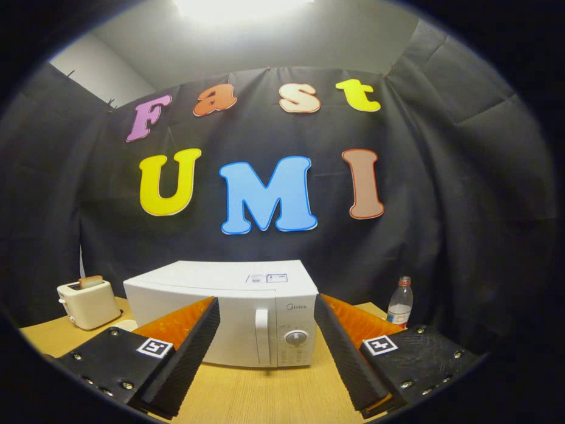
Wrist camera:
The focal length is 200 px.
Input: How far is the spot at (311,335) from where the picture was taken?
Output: 287 millimetres
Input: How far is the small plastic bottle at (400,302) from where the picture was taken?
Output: 337 millimetres
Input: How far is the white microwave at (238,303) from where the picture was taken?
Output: 284 millimetres
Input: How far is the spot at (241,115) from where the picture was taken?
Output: 768 millimetres
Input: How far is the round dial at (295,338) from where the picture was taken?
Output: 280 millimetres
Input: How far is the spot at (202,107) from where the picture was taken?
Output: 785 millimetres
